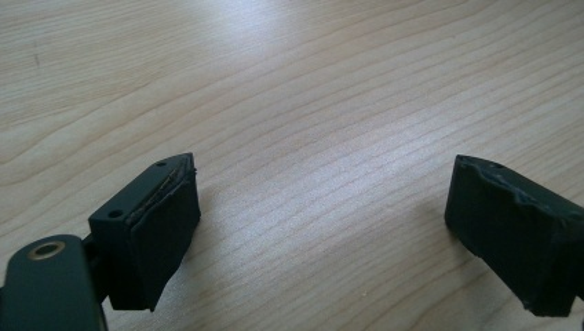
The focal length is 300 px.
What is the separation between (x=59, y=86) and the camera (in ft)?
0.410

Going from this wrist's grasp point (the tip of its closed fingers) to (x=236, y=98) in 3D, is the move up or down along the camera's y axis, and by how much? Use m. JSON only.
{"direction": "up", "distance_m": 0.029}

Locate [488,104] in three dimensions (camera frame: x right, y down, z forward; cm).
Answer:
(8.0, -2.5, 12.1)

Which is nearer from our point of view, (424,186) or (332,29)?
(424,186)

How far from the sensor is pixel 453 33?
0.138 m

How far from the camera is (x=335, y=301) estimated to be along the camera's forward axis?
3.51 inches

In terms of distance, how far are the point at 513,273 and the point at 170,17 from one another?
163 mm

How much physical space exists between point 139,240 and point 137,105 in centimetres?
7.7

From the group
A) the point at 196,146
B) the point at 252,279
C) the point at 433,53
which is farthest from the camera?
the point at 433,53

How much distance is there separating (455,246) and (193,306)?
8.4 cm

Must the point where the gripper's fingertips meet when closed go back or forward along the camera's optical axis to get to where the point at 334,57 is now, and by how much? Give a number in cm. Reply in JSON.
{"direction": "forward", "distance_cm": 2.0}

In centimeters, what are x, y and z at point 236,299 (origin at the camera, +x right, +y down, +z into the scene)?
(-1.7, 4.0, 8.9)

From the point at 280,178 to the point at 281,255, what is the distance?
0.027m

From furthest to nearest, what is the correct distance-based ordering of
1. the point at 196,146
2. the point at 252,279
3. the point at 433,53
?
the point at 433,53 > the point at 196,146 > the point at 252,279

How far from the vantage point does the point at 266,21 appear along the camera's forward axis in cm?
14.2

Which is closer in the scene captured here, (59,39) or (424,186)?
(424,186)

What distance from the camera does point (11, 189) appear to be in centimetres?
10.5

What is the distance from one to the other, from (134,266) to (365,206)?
7.1cm

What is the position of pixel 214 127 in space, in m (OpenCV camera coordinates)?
(-0.030, -0.015, 0.116)

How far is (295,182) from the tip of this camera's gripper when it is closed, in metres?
0.011

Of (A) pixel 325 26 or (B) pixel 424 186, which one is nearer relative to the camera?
(B) pixel 424 186

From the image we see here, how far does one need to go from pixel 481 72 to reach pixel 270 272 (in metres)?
0.120

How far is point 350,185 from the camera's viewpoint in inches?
4.14

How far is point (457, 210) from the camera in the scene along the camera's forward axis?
8.3cm

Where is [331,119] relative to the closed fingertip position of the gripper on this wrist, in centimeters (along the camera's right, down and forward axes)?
(0.5, -2.0, 0.6)

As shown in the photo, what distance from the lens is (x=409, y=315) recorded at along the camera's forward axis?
87 mm

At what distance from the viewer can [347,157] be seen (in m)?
0.110
